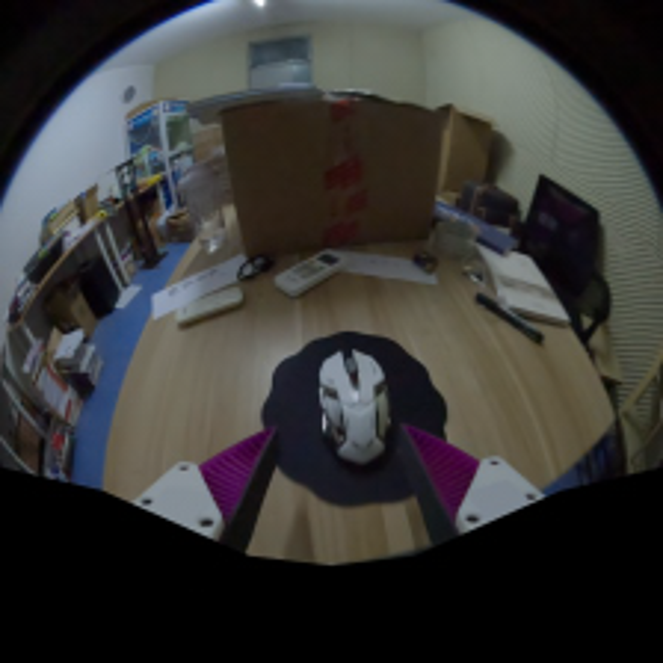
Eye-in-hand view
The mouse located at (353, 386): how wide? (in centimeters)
6.1

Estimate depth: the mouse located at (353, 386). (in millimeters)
242

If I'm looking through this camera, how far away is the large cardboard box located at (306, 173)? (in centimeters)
38.6

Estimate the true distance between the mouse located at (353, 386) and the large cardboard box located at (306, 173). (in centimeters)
36.1

